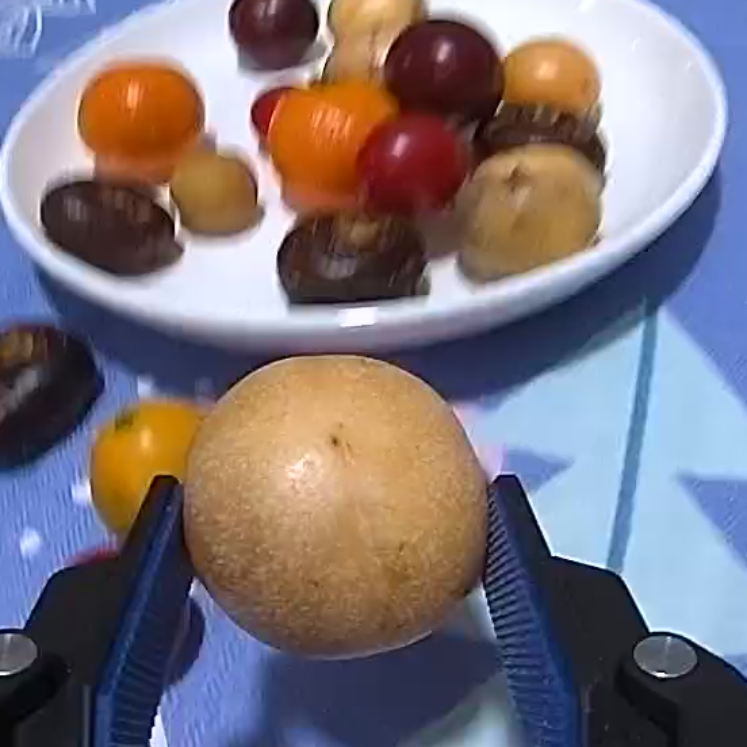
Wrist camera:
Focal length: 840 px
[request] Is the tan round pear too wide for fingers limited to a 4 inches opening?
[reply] Nope
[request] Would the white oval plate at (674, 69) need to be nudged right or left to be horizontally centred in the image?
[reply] Left
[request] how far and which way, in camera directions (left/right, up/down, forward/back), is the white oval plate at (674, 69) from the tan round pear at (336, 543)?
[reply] Right: 4.9 inches / up: 4.5 inches / forward: 7.0 inches
